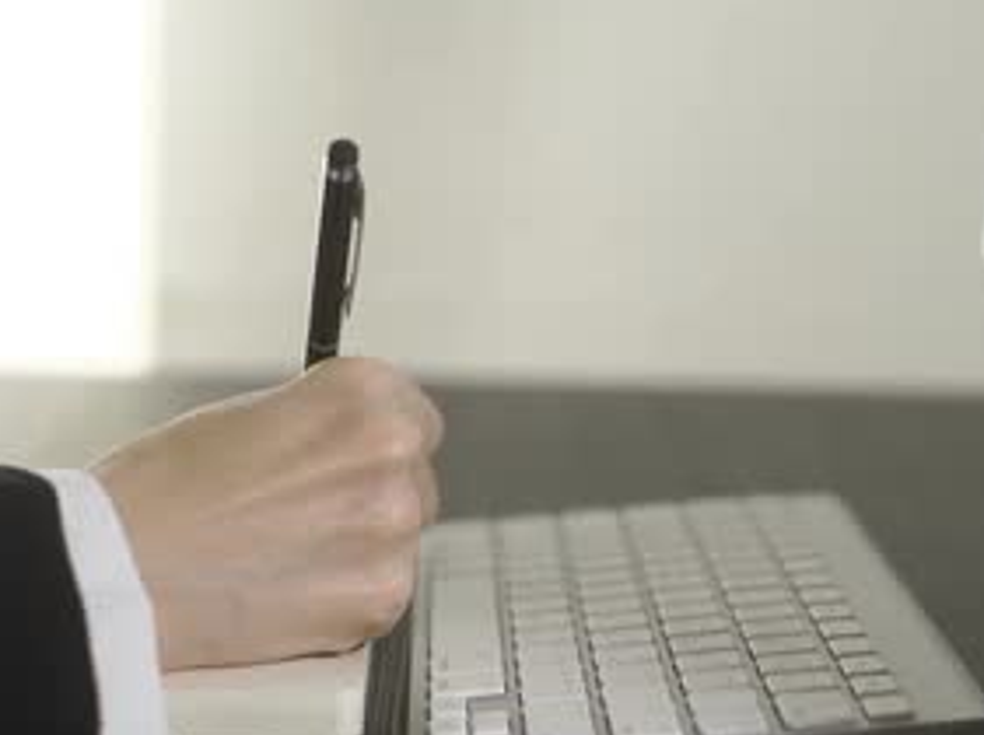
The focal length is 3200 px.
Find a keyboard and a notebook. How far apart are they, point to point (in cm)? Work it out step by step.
Keyboard: at (674, 642), depth: about 78.3 cm
Notebook: at (271, 705), depth: about 75.0 cm
Offset in the image plane: about 9.5 cm
Depth offset = 78.3 - 75.0 = 3.3 cm
Straight-line distance = sqrt(offset in the image plane^2 + depth offset^2) = sqrt(9.5^2 + 3.3^2) = 10.1 cm
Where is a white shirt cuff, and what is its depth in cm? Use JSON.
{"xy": [117, 631], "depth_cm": 71.8}
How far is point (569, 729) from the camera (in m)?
0.729
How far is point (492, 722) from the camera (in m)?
0.739
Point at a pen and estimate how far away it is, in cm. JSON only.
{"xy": [337, 250], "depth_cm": 85.1}
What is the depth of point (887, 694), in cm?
73.5
